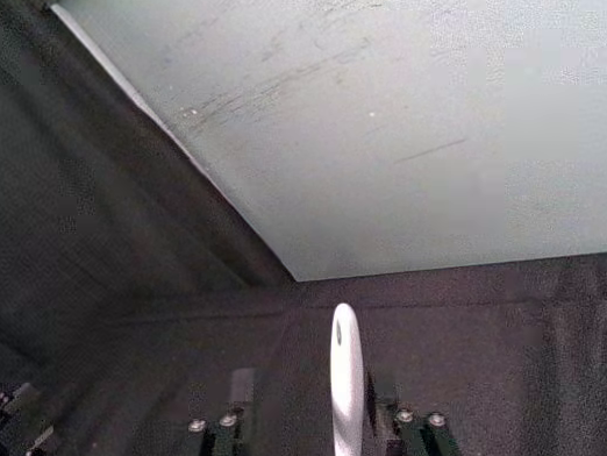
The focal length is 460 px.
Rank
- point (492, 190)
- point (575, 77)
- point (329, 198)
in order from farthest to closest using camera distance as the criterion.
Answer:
1. point (329, 198)
2. point (492, 190)
3. point (575, 77)

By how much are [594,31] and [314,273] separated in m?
0.704

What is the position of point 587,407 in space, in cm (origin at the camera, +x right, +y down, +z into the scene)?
(16.5, 10.4, 27.5)

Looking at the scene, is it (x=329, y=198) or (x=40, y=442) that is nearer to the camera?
(x=40, y=442)

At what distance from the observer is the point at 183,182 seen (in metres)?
0.918

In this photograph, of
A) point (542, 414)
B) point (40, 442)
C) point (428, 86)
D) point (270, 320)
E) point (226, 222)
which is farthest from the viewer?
point (226, 222)

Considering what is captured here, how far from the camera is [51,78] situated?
31.40 inches

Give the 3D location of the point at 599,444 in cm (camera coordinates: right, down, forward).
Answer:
(16.1, 11.8, 25.9)

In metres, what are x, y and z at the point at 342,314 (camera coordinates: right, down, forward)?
(0.014, 0.031, 0.166)

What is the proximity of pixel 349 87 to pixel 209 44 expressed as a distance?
23.8cm

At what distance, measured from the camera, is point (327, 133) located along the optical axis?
753 millimetres

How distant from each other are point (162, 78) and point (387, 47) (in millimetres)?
426

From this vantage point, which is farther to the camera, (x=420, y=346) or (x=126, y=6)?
(x=126, y=6)

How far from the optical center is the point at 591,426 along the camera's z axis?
26.7cm

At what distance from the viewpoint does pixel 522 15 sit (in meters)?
0.519

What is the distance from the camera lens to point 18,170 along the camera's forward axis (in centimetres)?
79.9

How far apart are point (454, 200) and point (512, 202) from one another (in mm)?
85

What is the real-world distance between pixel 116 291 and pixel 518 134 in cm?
78.3

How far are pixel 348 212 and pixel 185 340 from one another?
40.6 cm

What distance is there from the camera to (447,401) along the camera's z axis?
33.3 cm

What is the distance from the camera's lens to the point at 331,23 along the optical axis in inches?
24.16

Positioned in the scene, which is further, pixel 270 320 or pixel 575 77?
pixel 575 77

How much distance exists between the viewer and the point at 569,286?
1.088 ft
